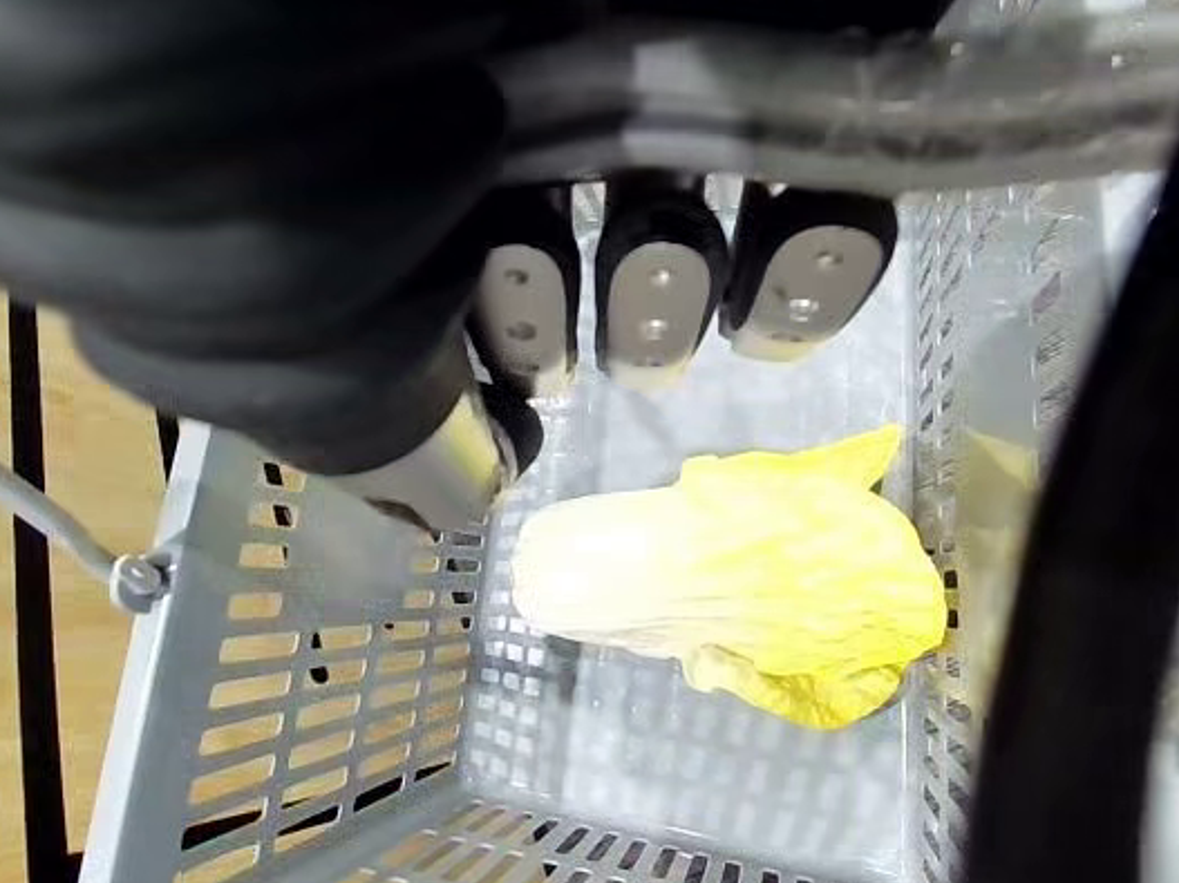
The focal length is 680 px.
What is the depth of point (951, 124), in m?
0.064
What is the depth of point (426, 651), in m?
0.307
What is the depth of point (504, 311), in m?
0.092
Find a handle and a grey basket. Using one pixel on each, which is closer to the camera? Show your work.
Handle: at (895, 70), depth ≈ 6.3 cm
Grey basket: at (271, 745), depth ≈ 22.3 cm
Comparison: 6.3 < 22.3
Closer to the camera: handle
